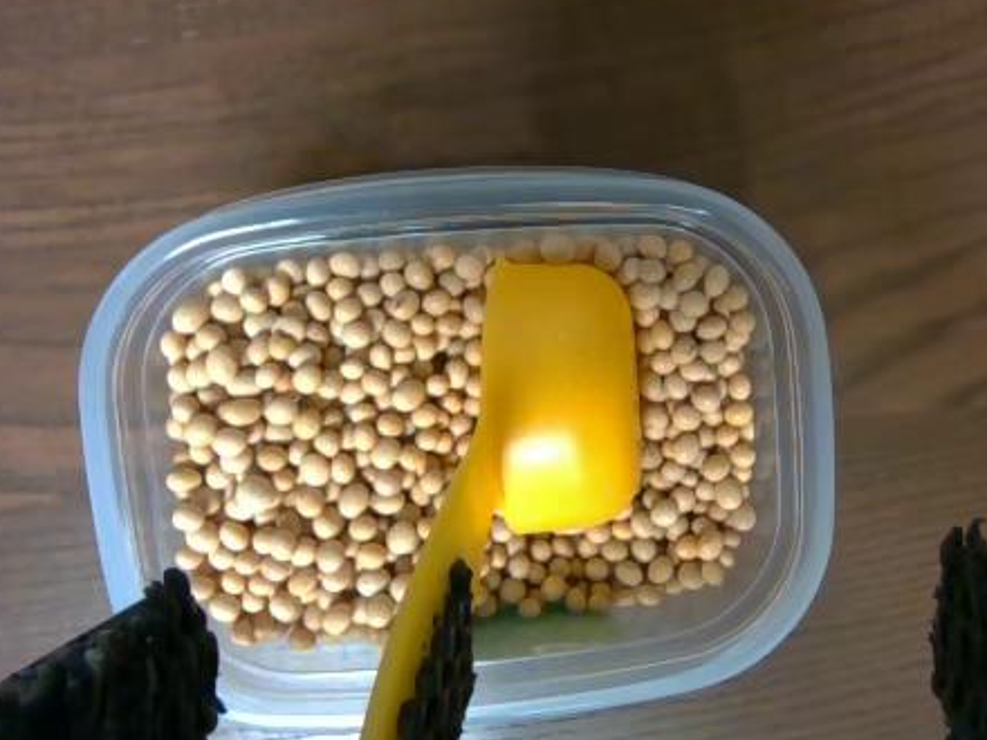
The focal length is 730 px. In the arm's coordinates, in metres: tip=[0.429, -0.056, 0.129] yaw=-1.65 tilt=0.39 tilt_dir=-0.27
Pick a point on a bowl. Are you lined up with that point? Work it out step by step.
Bowl: at (566, 662)
Spot straight below the gripper: (531, 520)
Error right in the image: about 0.009 m
Error up in the image: about -0.035 m
Image right, in the arm's axes = (cos(yaw), sin(yaw)) = (cos(-1.65), sin(-1.65)) = (-0.079, -0.997)
Image up, in the arm's axes = (-sin(yaw), cos(yaw)) = (0.997, -0.079)
Move = error right * image right + error up * image up = 0.009 * (-0.079, -0.997) + (-0.035) * (0.997, -0.079) = (-0.036, -0.006) m
New position = tip + move = (0.429, -0.056) + (-0.036, -0.006) = (0.393, -0.062) m
Length of the move = sqrt((-0.036)^2 + (-0.006)^2) = 0.036 m
Lined up (within 0.02 m)? 0.036 >= 0.02, so no
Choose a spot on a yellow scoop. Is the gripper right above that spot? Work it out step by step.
Yellow scoop: at (550, 460)
Spot straight below the gripper: (531, 520)
Error right in the image: about 0.004 m
Error up in the image: about 0.013 m
Image right, in the arm's axes = (cos(yaw), sin(yaw)) = (cos(-1.65), sin(-1.65)) = (-0.079, -0.997)
Image up, in the arm's axes = (-sin(yaw), cos(yaw)) = (0.997, -0.079)
Move = error right * image right + error up * image up = 0.004 * (-0.079, -0.997) + 0.013 * (0.997, -0.079) = (0.013, -0.005) m
New position = tip + move = (0.429, -0.056) + (0.013, -0.005) = (0.442, -0.061) m
Length of the move = sqrt(0.013^2 + (-0.005)^2) = 0.014 m
Lined up (within 0.02 m)? 0.014 < 0.02, so yes
